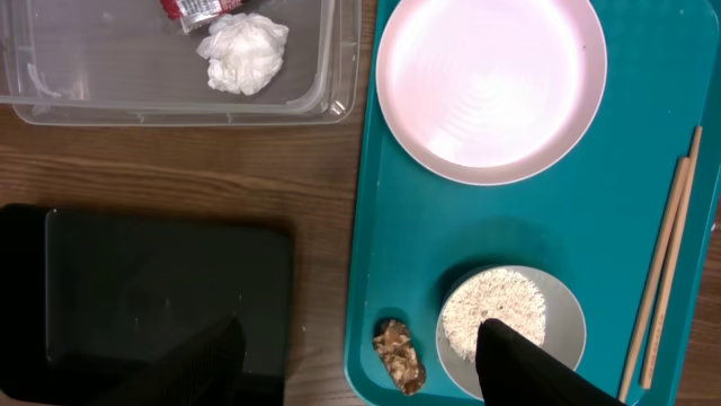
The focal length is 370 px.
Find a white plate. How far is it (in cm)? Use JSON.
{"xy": [491, 67], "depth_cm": 31.7}
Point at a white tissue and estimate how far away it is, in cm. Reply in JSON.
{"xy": [243, 45], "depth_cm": 29.3}
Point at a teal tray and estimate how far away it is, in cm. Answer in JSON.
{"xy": [569, 223], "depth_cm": 33.0}
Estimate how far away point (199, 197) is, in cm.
35.0
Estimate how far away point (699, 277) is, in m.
0.32
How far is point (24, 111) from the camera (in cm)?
34.4
